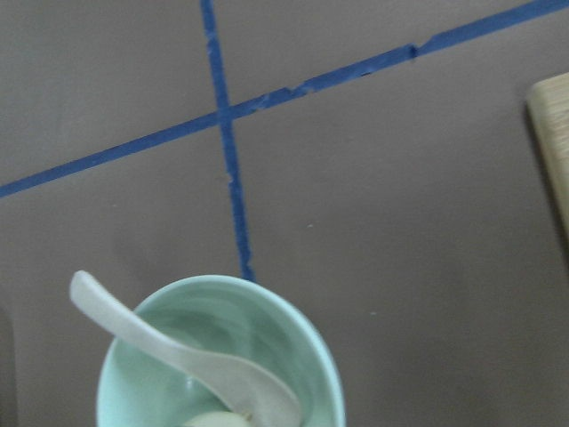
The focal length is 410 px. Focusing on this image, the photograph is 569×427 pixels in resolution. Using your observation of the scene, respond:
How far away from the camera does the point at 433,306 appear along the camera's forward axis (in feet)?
0.750

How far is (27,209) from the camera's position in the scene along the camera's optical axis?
34.0 centimetres

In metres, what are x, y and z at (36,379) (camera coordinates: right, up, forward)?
(-0.192, -0.130, 0.316)

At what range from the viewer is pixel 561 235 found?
211 mm

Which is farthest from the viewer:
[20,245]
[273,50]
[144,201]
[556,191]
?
[20,245]

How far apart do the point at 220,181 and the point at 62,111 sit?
0.536ft

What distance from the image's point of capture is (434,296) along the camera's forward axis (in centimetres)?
22.9

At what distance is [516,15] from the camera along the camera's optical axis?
0.752 feet

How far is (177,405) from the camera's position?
252mm

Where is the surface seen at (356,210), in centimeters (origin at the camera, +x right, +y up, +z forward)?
(4.4, 0.1, 24.8)

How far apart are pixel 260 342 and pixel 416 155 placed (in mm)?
143

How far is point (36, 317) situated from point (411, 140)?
0.310 m

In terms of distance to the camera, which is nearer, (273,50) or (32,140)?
(273,50)

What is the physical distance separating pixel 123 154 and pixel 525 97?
0.270 m

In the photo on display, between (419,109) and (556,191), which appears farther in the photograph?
(419,109)

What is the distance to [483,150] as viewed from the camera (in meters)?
0.228

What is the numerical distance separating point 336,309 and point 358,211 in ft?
0.198

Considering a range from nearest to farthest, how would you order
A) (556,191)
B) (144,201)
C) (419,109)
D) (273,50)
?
(556,191)
(419,109)
(273,50)
(144,201)

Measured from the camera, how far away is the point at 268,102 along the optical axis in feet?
0.906

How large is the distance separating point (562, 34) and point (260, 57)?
0.178 meters

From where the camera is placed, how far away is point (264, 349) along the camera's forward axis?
0.792ft

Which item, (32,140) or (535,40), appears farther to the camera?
(32,140)

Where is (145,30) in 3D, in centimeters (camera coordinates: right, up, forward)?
(-10.8, 14.1, 31.9)
